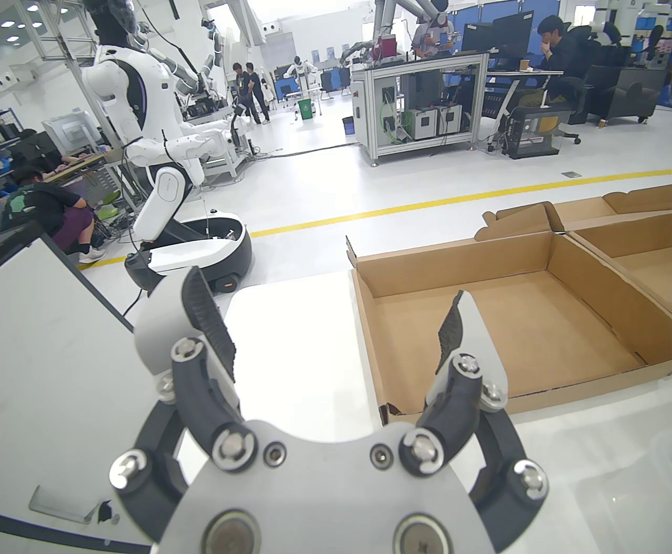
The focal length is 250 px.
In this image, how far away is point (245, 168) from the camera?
11.936ft

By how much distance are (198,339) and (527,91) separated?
362.4 cm

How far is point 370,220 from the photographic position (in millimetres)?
1985

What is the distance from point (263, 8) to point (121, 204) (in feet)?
15.358

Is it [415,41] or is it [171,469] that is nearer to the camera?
[171,469]

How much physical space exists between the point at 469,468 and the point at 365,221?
74.21 inches

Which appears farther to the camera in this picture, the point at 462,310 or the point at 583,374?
the point at 583,374

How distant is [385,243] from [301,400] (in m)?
1.536

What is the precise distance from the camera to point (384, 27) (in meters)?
2.421

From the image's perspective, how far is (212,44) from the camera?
326.7 centimetres

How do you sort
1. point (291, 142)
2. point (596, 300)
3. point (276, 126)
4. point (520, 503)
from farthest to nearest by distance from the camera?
point (276, 126) > point (291, 142) > point (596, 300) > point (520, 503)

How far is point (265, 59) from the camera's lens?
5054mm

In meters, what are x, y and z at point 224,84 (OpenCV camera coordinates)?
(-1.590, -3.032, 3.721)

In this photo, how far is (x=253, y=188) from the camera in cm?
296.4

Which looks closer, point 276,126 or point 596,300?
point 596,300

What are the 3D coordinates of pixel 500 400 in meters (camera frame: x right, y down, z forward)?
(0.053, 0.037, 0.075)

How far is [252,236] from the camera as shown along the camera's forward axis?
213.0 cm

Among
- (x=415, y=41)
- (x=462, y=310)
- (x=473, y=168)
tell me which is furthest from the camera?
(x=415, y=41)

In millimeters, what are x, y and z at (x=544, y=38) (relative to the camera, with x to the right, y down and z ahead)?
(2148, -2399, 2164)

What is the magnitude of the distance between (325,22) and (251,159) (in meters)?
3.099

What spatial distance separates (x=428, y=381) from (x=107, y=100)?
4.682ft

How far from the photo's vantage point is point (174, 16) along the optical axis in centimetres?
359.4

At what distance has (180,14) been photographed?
3.756 metres
